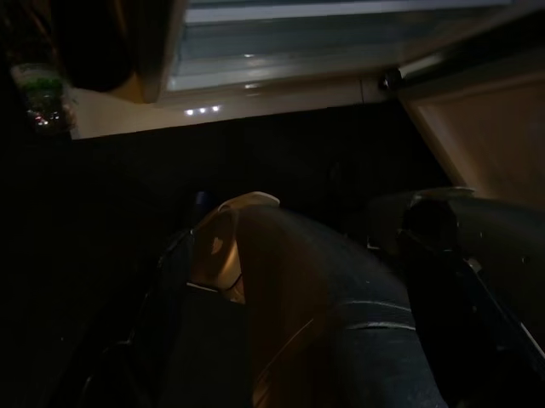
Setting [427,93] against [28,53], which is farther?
[427,93]

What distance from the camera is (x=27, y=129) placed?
1.776 ft

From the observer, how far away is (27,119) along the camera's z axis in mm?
539

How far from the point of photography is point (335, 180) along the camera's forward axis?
0.772 metres

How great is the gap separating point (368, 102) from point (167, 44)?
1.785 feet

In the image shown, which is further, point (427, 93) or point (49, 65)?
point (427, 93)

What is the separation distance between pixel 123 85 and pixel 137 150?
113 mm

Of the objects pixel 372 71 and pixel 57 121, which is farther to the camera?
pixel 372 71

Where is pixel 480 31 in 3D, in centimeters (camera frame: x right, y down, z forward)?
(33.4, -28.0, 56.3)

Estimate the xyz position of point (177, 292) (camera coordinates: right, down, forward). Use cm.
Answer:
(-2.7, 2.5, 9.6)

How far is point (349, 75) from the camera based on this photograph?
77.3 centimetres

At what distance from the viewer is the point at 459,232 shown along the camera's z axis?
338mm

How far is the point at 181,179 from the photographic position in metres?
0.647

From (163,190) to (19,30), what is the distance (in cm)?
31.4

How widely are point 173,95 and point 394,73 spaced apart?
527mm

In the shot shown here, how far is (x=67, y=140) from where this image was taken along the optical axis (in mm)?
567

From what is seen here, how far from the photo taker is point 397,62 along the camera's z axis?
0.763 meters

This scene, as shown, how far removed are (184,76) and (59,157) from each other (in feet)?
0.801

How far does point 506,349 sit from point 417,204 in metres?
0.363

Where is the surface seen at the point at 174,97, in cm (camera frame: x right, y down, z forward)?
(-18.3, -19.3, 63.5)

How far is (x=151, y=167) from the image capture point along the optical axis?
0.625m
